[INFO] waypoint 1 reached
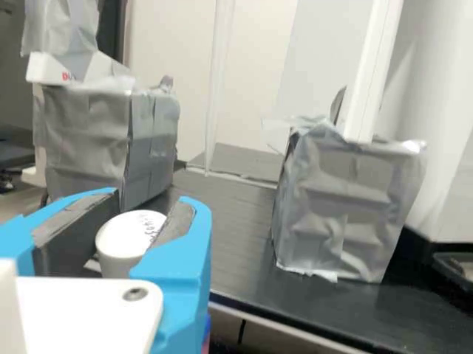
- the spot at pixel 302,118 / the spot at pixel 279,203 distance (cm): 9
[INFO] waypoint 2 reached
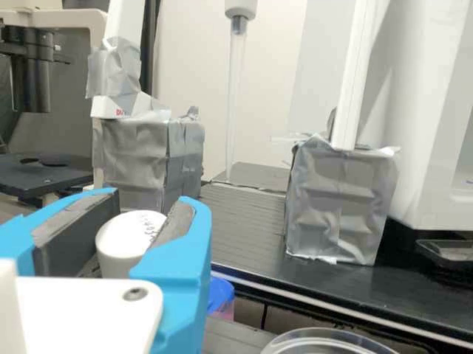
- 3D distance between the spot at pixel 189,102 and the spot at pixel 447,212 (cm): 106
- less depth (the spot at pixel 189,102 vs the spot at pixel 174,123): spot at pixel 174,123
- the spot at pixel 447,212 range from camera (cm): 32
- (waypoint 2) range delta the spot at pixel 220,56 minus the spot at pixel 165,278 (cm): 109
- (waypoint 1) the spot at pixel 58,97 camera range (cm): 29
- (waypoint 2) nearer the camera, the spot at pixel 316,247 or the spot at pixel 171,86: spot at pixel 316,247
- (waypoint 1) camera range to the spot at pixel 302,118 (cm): 32
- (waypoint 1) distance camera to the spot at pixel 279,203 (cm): 28
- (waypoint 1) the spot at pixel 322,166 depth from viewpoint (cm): 24
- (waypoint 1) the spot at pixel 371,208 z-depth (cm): 25
